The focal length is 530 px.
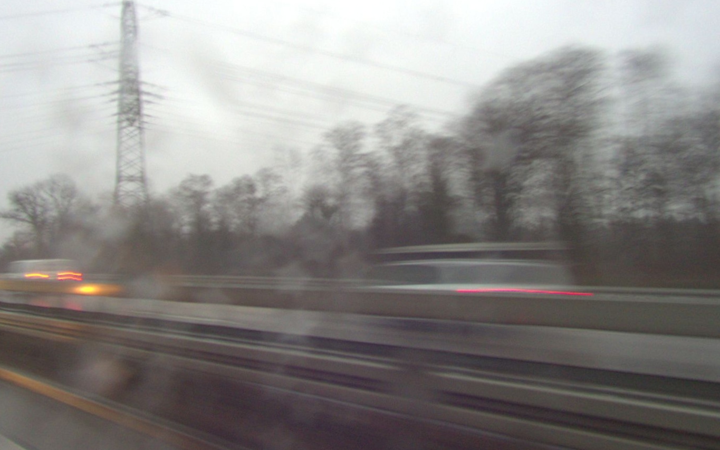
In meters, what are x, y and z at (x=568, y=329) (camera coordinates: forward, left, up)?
(3.11, -1.20, -0.60)

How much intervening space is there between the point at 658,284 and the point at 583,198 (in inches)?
1295

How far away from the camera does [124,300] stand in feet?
20.3

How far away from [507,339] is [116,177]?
258 cm

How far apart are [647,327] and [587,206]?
38.8 metres

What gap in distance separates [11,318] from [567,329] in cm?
815

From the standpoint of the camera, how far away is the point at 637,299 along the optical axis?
293cm

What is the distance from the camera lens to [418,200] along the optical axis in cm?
5865

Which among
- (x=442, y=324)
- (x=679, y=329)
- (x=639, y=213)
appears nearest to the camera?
(x=679, y=329)

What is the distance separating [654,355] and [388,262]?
175 centimetres

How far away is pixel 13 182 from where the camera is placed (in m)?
3.92

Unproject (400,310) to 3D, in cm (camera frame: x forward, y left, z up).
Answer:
(380, -29, -60)

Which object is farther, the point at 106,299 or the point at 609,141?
the point at 609,141

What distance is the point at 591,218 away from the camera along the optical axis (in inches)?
1518

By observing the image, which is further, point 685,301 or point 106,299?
point 106,299

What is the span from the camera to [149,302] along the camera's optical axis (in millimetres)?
5788

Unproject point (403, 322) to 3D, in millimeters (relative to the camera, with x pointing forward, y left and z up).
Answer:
(3799, -307, -684)

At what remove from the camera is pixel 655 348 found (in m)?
3.01

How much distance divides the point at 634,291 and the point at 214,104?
2.38 metres

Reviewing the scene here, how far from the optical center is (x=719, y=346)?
9.04 ft

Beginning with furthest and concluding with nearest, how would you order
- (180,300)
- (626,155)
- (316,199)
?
(316,199) > (626,155) > (180,300)

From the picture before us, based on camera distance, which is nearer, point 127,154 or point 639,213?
point 127,154

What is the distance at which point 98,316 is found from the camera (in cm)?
771
